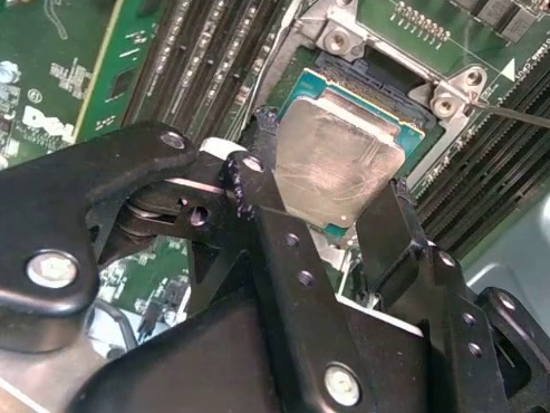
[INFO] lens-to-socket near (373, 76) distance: 15.5 cm
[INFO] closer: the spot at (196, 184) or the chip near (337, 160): The spot at (196, 184)
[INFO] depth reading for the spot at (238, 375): 6.3 cm
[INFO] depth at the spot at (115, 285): 23.1 cm
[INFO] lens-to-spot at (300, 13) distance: 14.5 cm
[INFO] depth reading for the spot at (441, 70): 15.4 cm
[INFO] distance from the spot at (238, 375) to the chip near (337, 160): 9.2 cm
